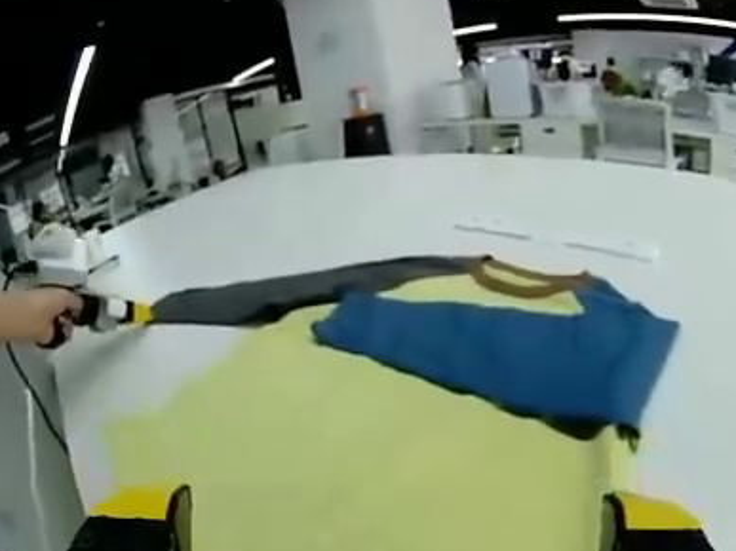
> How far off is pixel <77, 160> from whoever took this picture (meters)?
Relative to the camera, pixel <77, 160> sits at a depth of 4.319 m.
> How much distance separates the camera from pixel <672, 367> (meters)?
From where the picture was taken, pixel <672, 367> is about 0.237 m away.
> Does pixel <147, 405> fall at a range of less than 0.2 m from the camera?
no
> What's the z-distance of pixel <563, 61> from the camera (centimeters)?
The camera is separated from pixel <563, 61> by 379.9 cm.
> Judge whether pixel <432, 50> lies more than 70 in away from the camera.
yes
